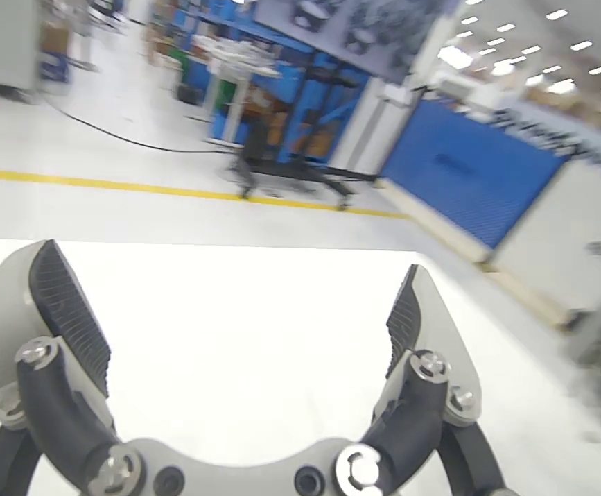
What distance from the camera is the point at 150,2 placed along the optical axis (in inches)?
214.44

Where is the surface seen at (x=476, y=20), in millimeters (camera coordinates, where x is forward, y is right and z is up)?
(5221, 2627, 3393)

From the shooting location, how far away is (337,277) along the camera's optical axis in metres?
0.617

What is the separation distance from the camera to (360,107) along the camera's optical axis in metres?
3.366

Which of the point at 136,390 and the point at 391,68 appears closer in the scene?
the point at 136,390

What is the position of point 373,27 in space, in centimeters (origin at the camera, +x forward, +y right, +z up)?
(237.5, 50.8, 152.7)

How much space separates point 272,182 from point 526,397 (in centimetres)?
250.2

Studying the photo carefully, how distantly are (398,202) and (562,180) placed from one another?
4.731 feet

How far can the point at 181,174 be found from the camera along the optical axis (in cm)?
231.2

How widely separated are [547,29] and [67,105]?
20.469 feet

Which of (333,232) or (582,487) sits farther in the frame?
(333,232)

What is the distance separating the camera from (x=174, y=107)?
352.4 centimetres

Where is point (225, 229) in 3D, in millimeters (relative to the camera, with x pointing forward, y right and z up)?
(1970, -449, 109)

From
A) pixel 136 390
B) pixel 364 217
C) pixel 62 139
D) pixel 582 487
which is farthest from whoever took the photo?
pixel 364 217

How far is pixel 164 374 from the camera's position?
0.319m

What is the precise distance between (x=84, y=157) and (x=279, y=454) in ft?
7.547

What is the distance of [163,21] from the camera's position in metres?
5.299

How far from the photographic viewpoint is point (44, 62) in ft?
8.777

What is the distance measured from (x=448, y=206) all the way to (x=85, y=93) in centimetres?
368.3

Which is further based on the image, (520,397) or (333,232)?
(333,232)

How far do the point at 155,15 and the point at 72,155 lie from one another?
5177mm

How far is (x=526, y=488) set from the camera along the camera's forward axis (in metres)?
0.410

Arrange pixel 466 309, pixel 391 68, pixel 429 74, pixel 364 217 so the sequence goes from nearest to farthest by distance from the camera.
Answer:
1. pixel 466 309
2. pixel 391 68
3. pixel 364 217
4. pixel 429 74
